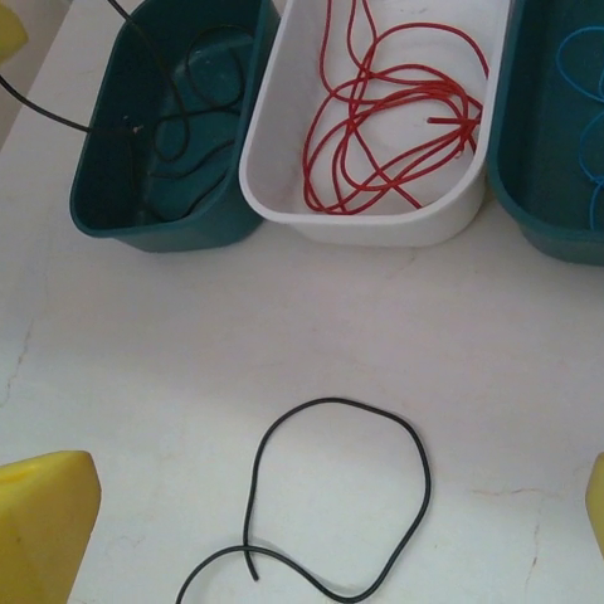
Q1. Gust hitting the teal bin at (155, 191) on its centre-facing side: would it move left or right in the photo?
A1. left

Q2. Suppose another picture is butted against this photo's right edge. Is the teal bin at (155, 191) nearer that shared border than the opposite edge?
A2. no

